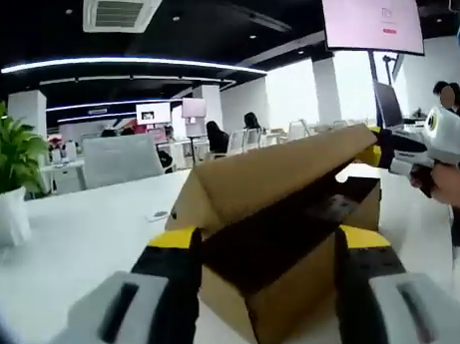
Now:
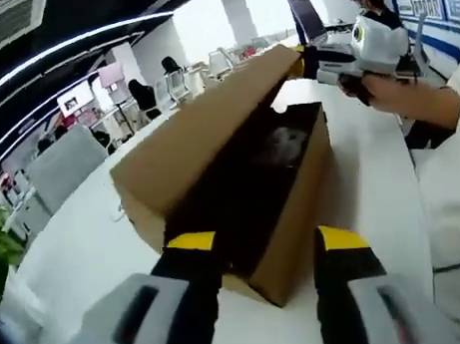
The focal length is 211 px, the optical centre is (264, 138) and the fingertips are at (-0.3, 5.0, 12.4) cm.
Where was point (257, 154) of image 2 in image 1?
[311, 206]
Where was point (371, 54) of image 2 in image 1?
[441, 143]
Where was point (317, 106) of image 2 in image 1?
[375, 182]
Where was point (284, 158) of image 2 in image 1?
[332, 218]
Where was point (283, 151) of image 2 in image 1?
[333, 212]
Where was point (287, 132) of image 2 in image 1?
[341, 199]
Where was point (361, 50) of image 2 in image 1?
[433, 139]
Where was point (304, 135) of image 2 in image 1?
[355, 204]
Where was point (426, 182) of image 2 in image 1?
out of view
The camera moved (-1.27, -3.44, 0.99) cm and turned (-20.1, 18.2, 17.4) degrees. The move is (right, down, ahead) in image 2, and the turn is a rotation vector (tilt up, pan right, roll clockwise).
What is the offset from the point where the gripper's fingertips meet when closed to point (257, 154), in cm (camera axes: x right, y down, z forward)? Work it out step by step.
In image 1: (311, 206)
Lens distortion: too large to triangulate
Depth ~ 32.2 cm
Right of the camera = (x - centre x) * depth / focal length = (257 - 264) * 32.2 / 211 = -1.1 cm
Down from the camera = (y - centre y) * depth / focal length = (154 - 138) * 32.2 / 211 = 2.4 cm
Offset = (right, down, depth) - fingertips = (-1.1, 2.4, 32.2) - (-0.3, 5.0, 12.4) = (-0.8, -2.6, 19.8) cm
Between the fingers? no
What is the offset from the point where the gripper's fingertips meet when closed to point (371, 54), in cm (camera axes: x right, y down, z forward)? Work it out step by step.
In image 1: (441, 143)
Lens distortion: too large to triangulate
Depth ~ 24.6 cm
Right of the camera ~ 14.8 cm
Down from the camera ~ -11.6 cm
Offset = (right, down, depth) - fingertips = (14.8, -11.6, 24.6) - (-0.3, 5.0, 12.4) = (15.1, -16.6, 12.2) cm
Between the fingers? no
